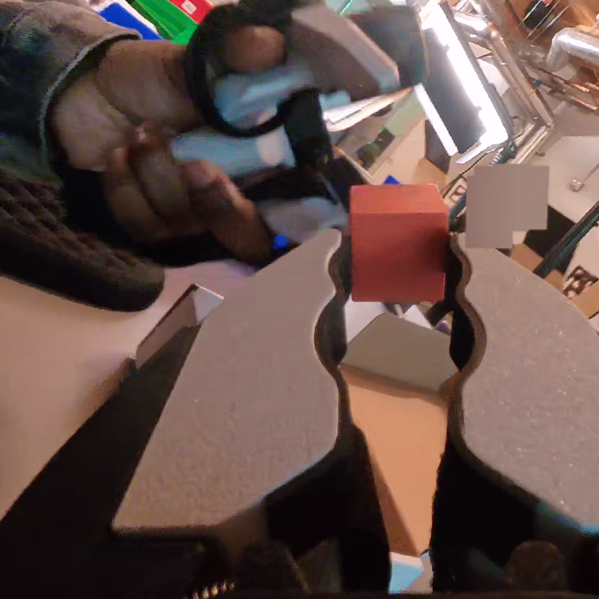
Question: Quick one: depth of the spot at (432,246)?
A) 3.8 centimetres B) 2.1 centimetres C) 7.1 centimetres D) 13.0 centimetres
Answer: D)

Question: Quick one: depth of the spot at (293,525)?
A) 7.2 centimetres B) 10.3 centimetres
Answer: A)

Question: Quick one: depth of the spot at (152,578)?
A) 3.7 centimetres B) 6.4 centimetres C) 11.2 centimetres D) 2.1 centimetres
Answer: B)

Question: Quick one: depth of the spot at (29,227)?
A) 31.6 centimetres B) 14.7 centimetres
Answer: A)

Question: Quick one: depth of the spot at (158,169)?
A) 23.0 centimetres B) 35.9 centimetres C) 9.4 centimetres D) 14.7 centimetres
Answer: A)

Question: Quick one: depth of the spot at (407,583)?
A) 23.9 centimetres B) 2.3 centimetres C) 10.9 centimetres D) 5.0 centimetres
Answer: A)

